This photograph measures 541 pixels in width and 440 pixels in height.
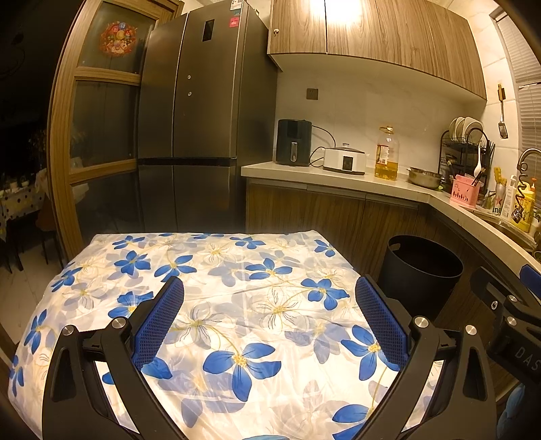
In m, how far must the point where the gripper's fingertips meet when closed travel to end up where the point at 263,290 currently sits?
0.270

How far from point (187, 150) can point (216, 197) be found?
293 millimetres

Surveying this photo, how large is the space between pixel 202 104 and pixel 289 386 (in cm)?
108.5

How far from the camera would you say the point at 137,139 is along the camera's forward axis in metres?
1.068

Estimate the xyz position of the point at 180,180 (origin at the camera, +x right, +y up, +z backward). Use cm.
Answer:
(-47.8, 21.9, -104.5)

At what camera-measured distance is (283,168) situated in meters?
1.072

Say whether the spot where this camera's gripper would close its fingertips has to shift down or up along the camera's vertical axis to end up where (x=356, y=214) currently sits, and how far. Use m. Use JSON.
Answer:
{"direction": "up", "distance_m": 0.071}

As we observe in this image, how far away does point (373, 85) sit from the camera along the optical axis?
114.6cm

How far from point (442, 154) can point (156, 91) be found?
1.982 metres

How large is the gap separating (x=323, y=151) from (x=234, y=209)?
0.718 meters

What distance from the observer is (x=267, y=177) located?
1.026m

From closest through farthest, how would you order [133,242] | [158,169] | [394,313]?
[394,313] → [133,242] → [158,169]

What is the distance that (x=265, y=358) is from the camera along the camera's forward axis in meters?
0.243

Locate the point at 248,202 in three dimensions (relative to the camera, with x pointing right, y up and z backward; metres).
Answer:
(-0.114, 0.104, -1.120)

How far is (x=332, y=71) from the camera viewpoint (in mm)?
1167

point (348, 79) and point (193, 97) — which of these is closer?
point (193, 97)

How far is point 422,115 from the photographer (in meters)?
1.088

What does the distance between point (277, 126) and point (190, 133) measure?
0.751 meters

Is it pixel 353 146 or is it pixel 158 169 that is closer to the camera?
pixel 158 169

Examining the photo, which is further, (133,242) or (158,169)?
(158,169)

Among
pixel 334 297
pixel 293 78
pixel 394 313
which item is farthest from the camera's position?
pixel 293 78

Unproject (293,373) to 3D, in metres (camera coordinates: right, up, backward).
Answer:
(0.033, -0.202, -0.224)

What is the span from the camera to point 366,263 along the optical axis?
3.370ft

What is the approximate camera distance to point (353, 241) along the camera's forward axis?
1.012 meters

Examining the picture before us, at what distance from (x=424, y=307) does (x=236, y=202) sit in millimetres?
940

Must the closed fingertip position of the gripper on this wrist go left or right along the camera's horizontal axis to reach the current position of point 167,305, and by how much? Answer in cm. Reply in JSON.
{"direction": "left", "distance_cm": 5.0}

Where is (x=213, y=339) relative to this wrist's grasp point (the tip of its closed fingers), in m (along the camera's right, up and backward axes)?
(-0.081, -0.138, -0.133)
